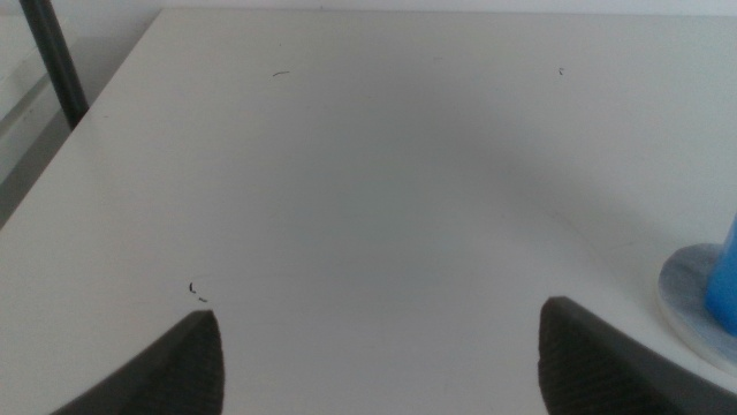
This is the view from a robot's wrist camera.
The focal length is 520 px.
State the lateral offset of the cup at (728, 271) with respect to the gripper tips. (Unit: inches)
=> Right by 6.9 in
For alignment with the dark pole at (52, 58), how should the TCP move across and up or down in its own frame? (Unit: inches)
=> Left by 9.1 in / up by 1.5 in
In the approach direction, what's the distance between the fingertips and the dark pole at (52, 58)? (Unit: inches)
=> About 11.4 in
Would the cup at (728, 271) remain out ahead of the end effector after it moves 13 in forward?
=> No
